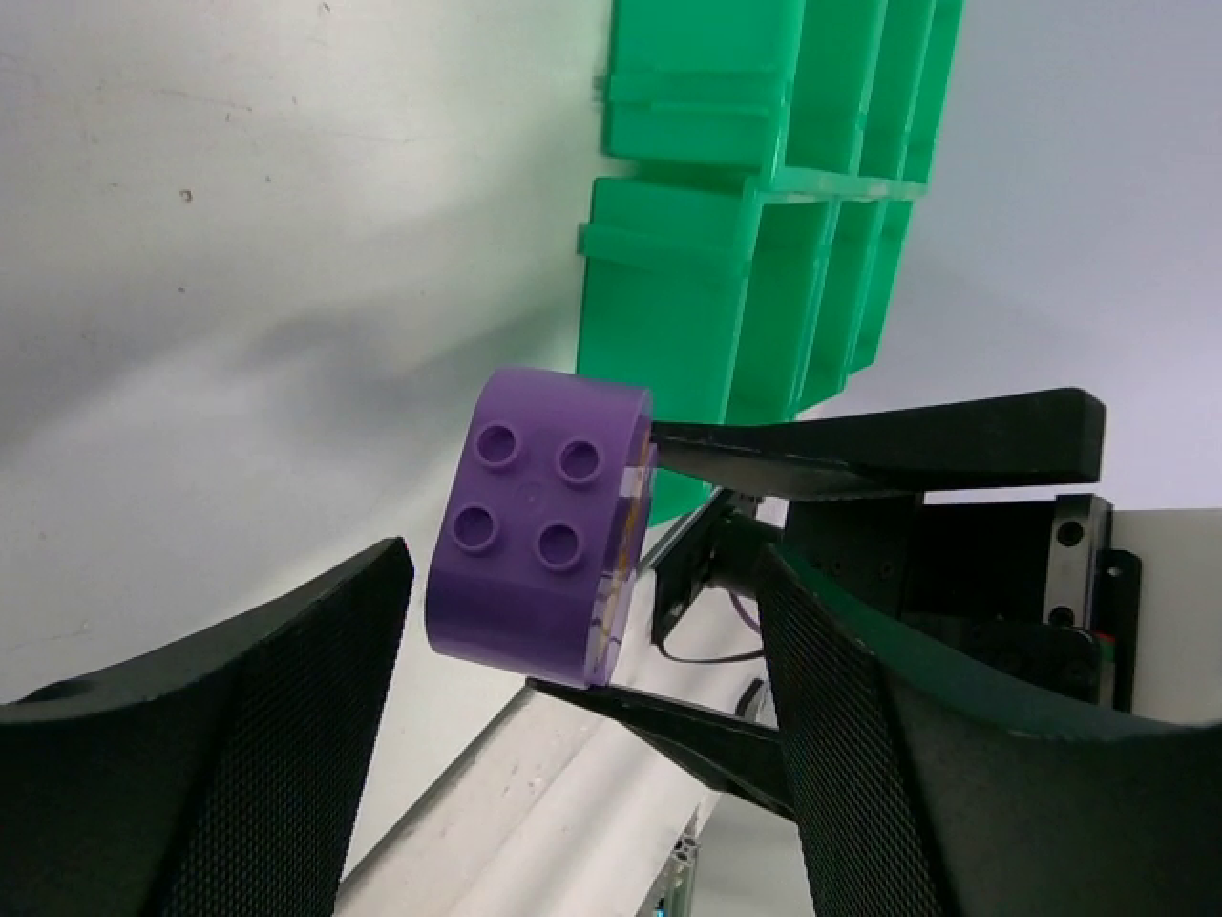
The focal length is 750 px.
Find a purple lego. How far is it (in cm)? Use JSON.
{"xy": [537, 554], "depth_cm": 13.1}
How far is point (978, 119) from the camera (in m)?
0.61
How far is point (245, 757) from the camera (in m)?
0.09
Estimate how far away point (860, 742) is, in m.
0.09
